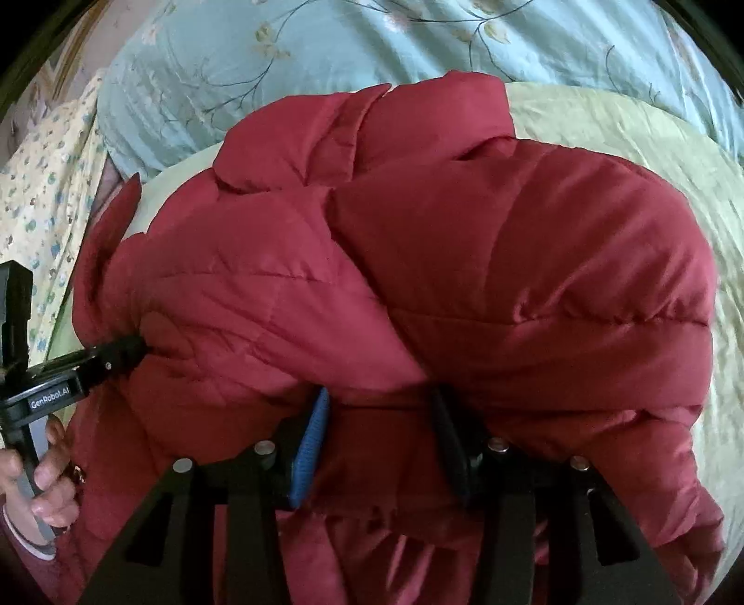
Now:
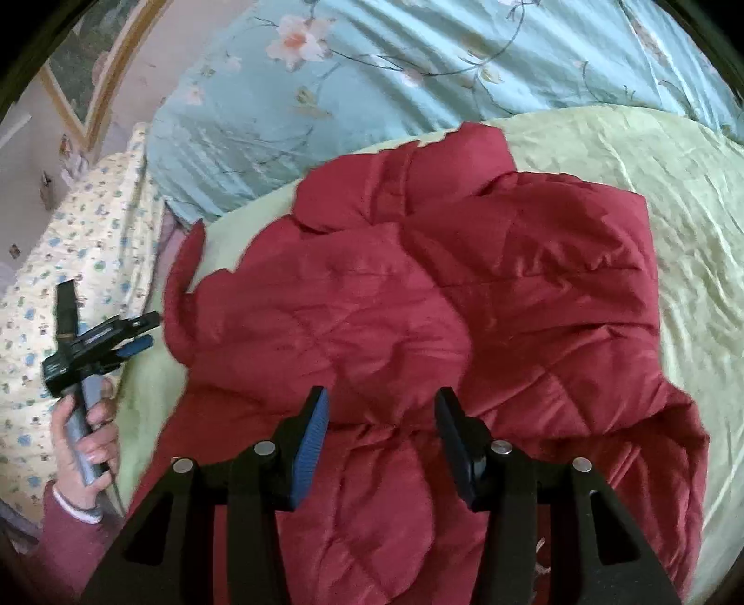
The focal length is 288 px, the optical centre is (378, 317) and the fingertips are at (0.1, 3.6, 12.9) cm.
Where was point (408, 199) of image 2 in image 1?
[360, 152]
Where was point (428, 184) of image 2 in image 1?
[393, 135]
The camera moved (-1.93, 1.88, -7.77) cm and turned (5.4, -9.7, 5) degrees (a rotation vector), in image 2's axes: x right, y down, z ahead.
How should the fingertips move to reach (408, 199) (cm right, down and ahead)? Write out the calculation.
In image 1: (360, 152)
Lens distortion: too large to triangulate
Estimated depth ≈ 25.4 cm
Right of the camera ≈ 2.8 cm
Down from the camera ≈ -11.2 cm
Offset = (right, down, depth) - fingertips = (2.8, -11.2, 25.4) - (0.1, 3.6, 12.9) = (2.7, -14.8, 12.5) cm
Between the fingers? no
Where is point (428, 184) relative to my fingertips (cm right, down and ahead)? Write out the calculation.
In image 1: (393, 135)
Lens distortion: too large to triangulate
Estimated depth ≈ 24.3 cm
Right of the camera ≈ 4.7 cm
Down from the camera ≈ -12.3 cm
Offset = (right, down, depth) - fingertips = (4.7, -12.3, 24.3) - (0.1, 3.6, 12.9) = (4.6, -15.9, 11.4) cm
Between the fingers? no
